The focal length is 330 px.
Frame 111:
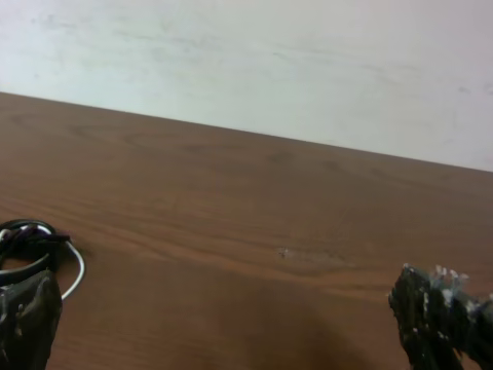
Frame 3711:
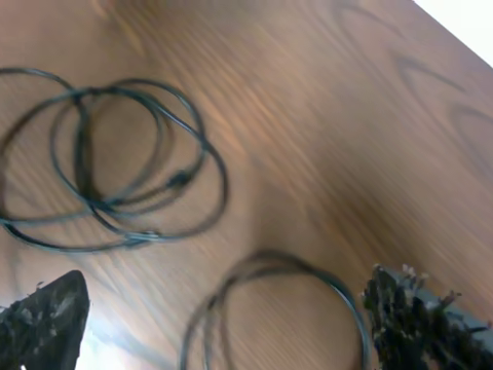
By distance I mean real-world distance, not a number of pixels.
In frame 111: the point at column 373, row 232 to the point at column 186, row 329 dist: 25 cm
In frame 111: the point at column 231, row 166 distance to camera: 49 cm
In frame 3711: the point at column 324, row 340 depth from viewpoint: 32 cm
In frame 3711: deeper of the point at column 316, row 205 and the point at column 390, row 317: the point at column 316, row 205
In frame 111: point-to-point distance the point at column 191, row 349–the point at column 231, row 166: 29 cm
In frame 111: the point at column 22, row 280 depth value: 27 cm
